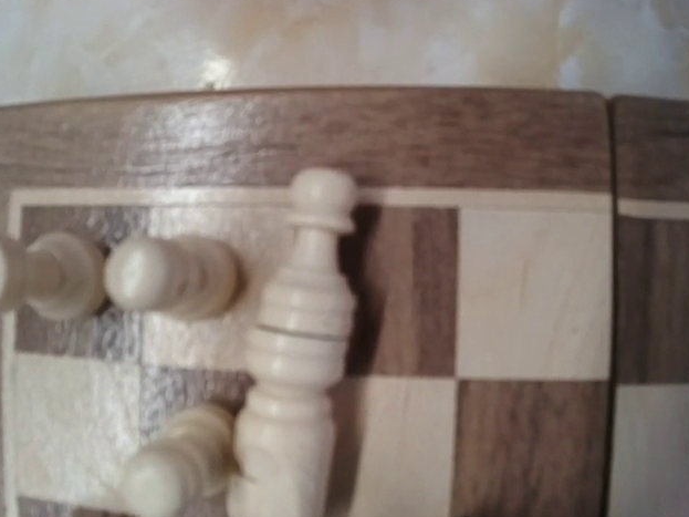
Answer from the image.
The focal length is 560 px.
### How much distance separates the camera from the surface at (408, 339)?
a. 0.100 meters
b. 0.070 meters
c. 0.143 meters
a

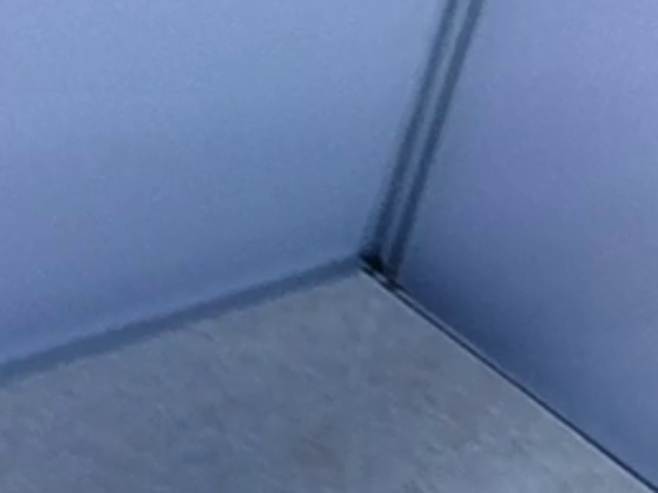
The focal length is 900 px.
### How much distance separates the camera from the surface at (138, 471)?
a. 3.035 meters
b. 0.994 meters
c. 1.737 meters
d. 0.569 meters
d

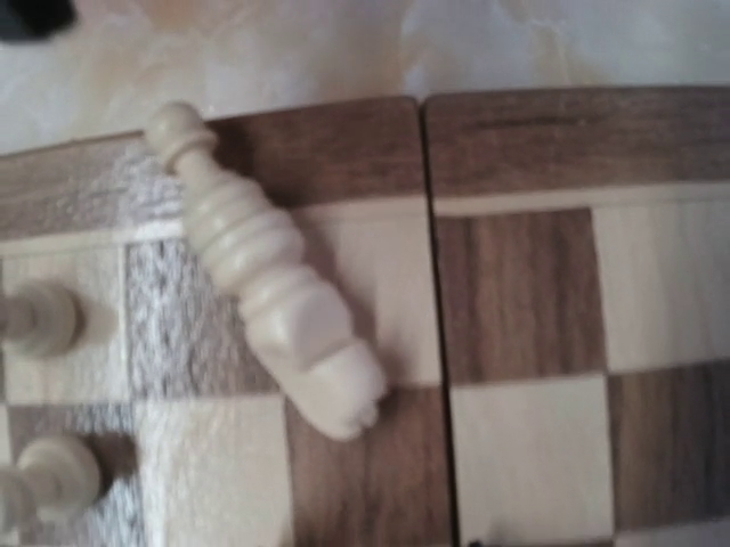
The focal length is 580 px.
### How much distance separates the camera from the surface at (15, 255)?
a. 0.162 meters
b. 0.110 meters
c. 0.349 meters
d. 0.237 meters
b

